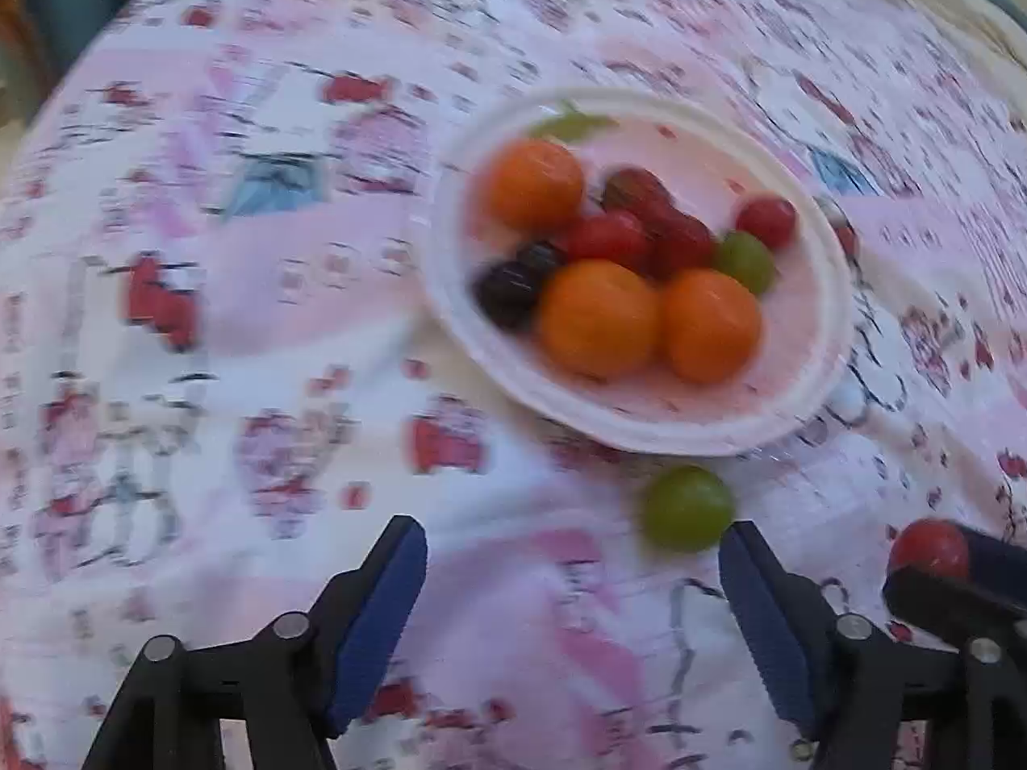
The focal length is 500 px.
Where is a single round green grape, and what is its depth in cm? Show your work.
Position in the image: (686, 509)
Opposite edges: (656, 552), (710, 471)
Size in the image = √((710 − 656)² + (552 − 471)²) = 97 px
Physical size ≈ 3.4 cm
Depth = focal length × physical size ÷ size in the image = 500 × 3.4 ÷ 97 = 17.5 cm
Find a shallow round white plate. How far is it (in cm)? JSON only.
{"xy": [831, 364], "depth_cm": 19.1}
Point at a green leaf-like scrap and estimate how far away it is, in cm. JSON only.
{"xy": [569, 123], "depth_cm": 22.6}
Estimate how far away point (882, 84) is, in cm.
33.9
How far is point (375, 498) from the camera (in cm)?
14.8
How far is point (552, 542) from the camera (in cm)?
16.0
